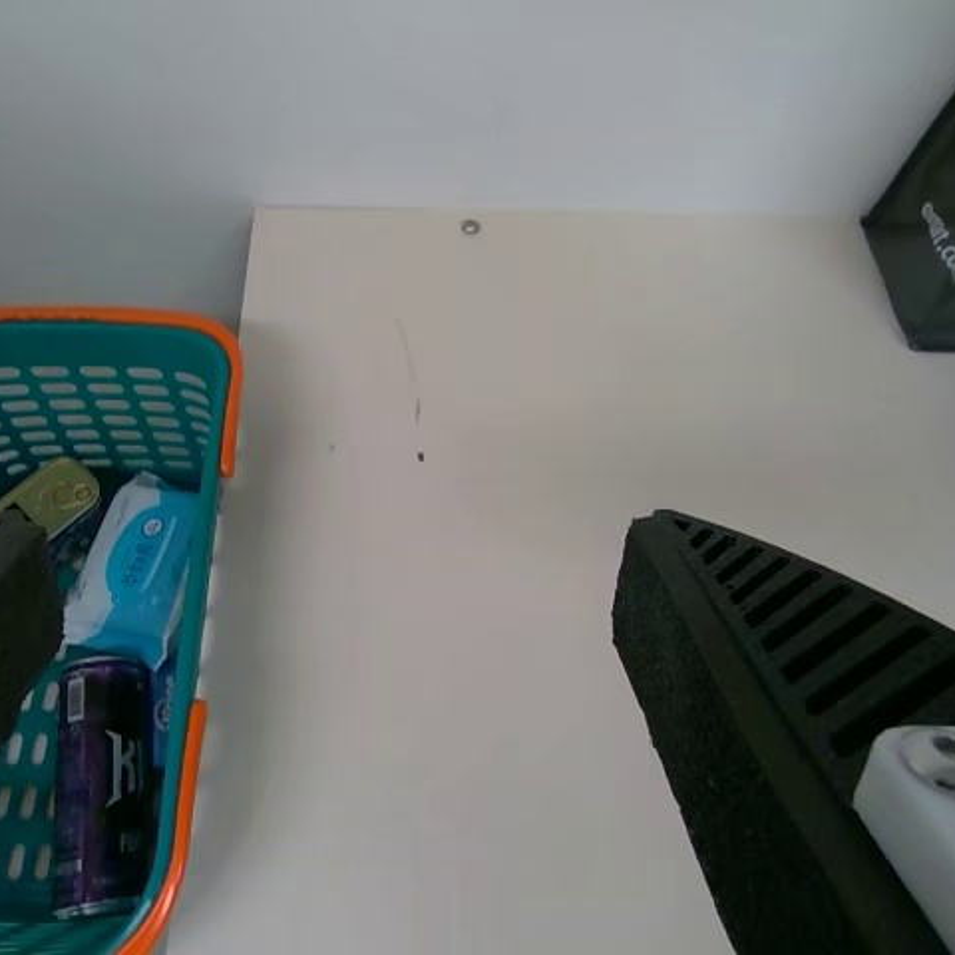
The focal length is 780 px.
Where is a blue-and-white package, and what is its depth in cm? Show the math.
Location: (124, 605)
Edges: (108, 650), (167, 485)
Apparent size = sqrt((167 - 108)**2 + (650 - 485)**2) = 175 px
Physical size ~ 12.9 cm
Distance from the camera = focal length * physical size / apparent size = 780 * 12.9 / 175 = 57.5 cm
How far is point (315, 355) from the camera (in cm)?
54.5
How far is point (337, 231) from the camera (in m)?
0.600
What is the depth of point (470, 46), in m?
0.498
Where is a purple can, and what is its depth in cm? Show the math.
Location: (102, 846)
Edges: (103, 657), (103, 912)
Apparent size = 912 - 657 = 255 px
Physical size ~ 15.4 cm
Distance from the camera = focal length * physical size / apparent size = 780 * 15.4 / 255 = 47.1 cm
